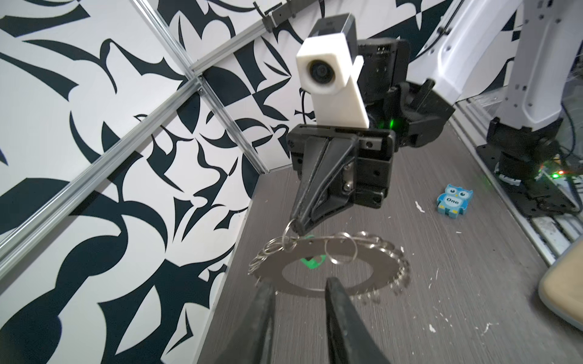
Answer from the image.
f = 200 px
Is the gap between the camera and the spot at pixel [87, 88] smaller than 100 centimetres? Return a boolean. True
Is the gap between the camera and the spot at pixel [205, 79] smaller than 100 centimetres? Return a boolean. True
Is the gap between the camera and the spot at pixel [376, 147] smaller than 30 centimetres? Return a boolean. True
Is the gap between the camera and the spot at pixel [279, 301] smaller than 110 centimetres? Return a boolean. True
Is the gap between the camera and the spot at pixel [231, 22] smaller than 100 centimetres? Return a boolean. True
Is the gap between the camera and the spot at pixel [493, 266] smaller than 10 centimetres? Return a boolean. False
